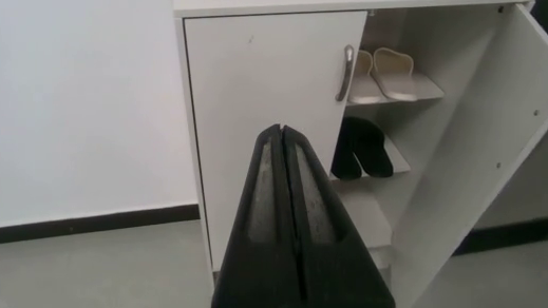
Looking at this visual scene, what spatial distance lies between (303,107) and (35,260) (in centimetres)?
106.8

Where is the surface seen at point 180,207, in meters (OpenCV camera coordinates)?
(-0.332, 0.187, 1.193)

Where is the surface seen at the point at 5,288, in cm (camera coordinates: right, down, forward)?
(-84.8, 42.6, 103.0)

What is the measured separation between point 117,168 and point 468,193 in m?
0.937

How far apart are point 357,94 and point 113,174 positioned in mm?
764

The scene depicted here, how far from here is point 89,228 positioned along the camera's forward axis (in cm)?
115.5

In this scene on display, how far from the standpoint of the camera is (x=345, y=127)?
1036mm

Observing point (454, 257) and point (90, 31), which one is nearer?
point (90, 31)

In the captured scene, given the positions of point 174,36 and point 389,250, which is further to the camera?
point 389,250

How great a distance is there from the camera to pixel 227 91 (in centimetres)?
54.4

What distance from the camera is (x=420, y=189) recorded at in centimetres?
92.9

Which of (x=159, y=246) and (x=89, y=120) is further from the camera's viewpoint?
(x=159, y=246)

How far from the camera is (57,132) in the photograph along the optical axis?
899 millimetres

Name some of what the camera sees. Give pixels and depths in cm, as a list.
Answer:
- cabinet [276, 83]: 56.4 cm

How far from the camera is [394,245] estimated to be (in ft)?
3.631

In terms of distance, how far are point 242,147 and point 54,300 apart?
872 mm

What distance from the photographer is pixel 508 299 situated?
1.180m

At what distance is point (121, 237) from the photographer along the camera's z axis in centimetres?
117.2
